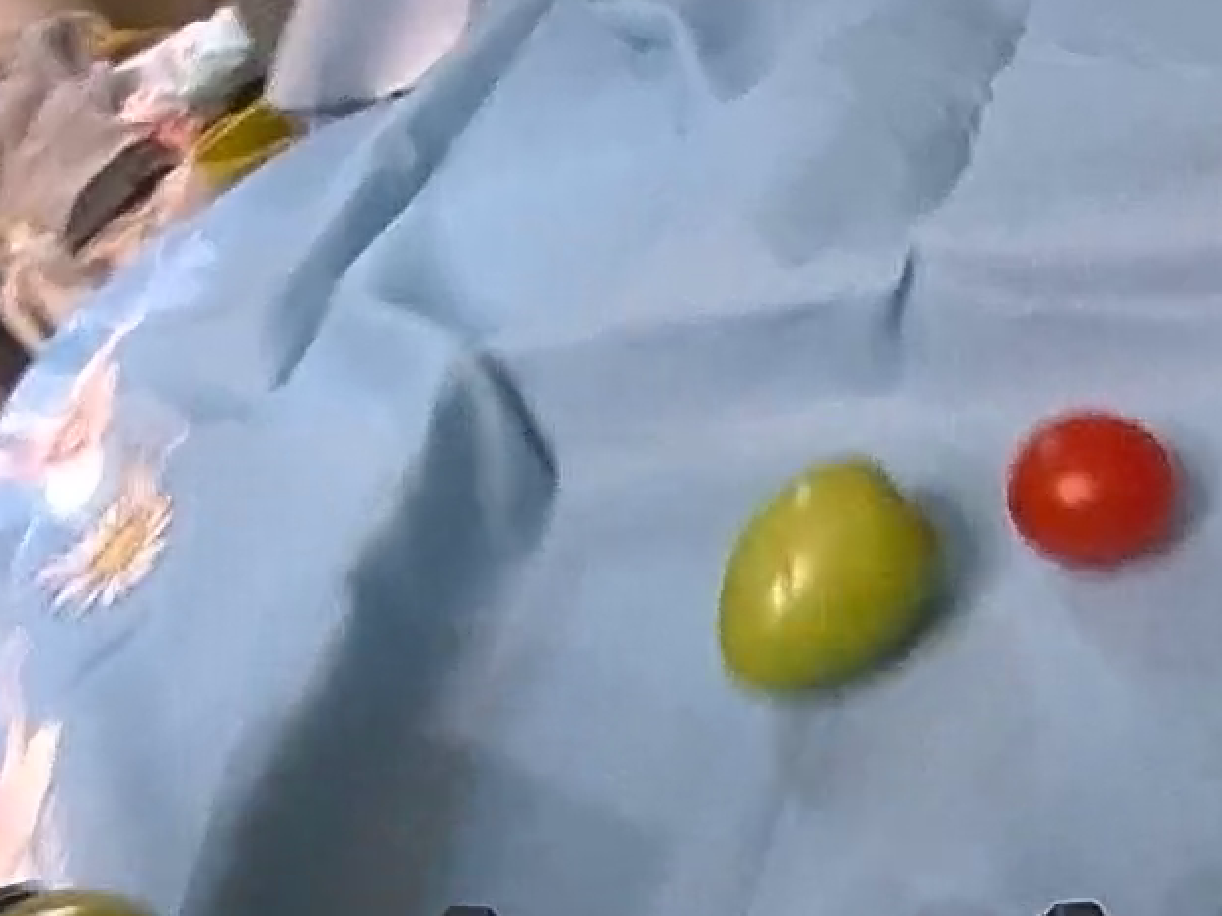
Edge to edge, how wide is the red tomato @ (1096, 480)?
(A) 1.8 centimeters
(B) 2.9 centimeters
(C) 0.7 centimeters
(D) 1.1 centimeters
(B) 2.9 centimeters
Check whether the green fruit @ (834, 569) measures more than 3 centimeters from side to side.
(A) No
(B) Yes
(B) Yes
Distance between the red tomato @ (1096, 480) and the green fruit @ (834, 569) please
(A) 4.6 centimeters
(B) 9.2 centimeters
(A) 4.6 centimeters
